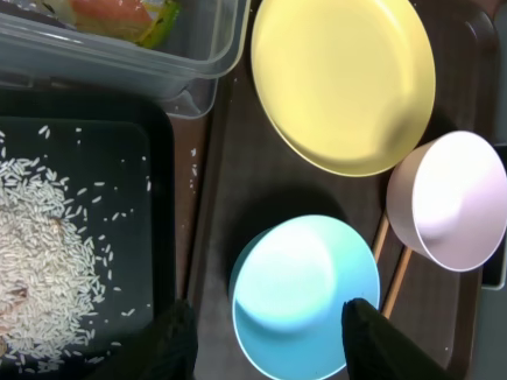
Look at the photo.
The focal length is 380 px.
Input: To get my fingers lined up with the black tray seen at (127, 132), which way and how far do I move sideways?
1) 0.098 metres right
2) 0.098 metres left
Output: 2
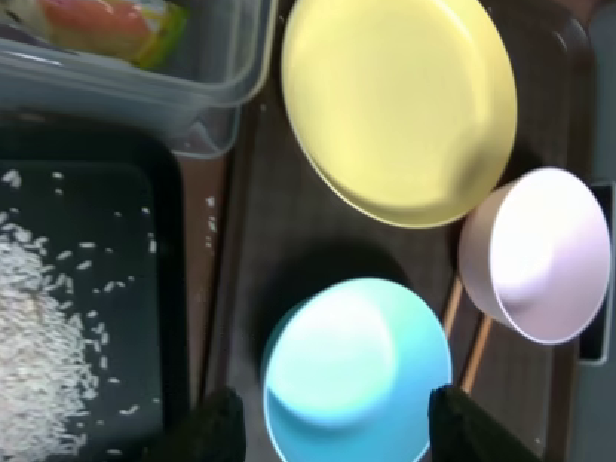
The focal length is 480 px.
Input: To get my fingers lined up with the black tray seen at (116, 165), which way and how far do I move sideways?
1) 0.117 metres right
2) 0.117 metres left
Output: 2
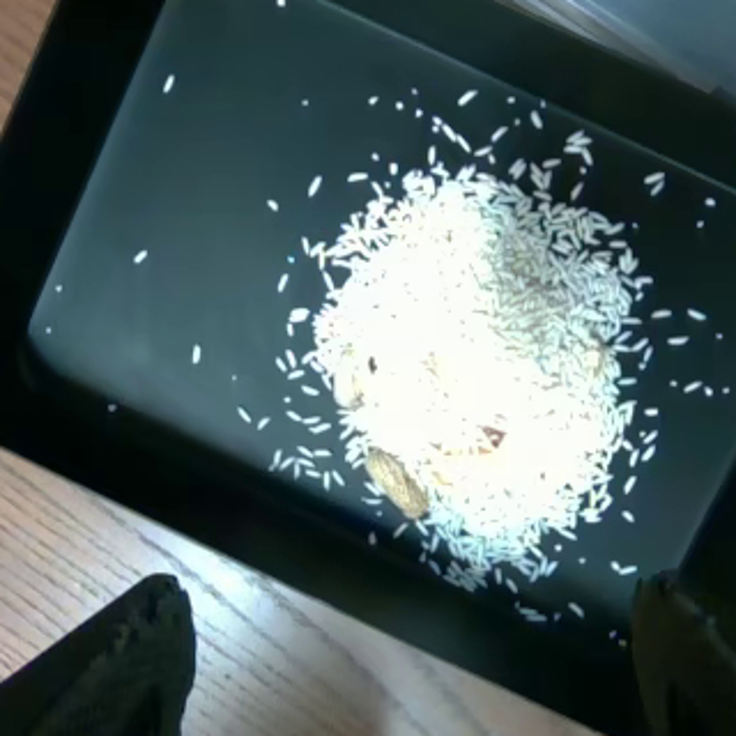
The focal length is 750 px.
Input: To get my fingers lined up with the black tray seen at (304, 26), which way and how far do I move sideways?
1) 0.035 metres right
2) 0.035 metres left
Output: 2
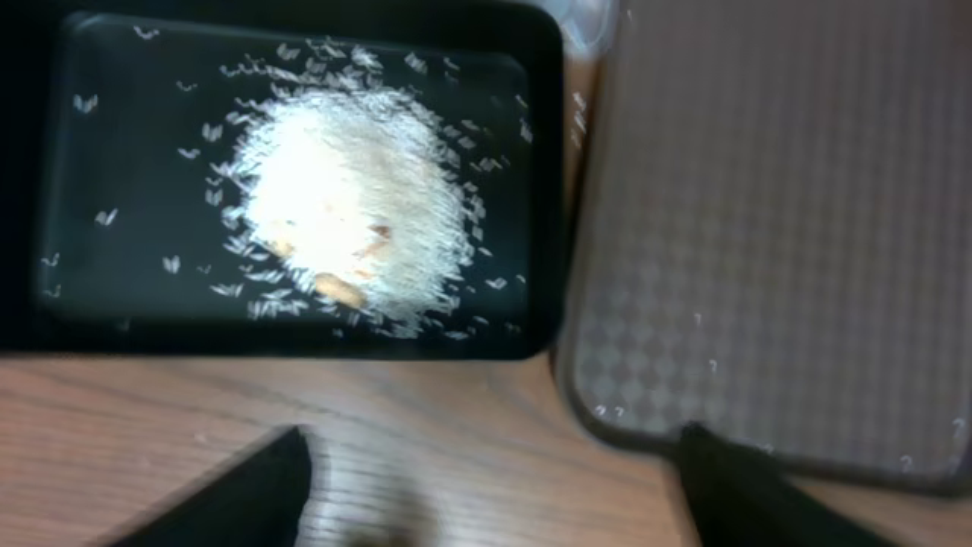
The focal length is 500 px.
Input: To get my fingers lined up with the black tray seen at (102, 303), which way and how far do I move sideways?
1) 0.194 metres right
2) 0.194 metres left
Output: 2
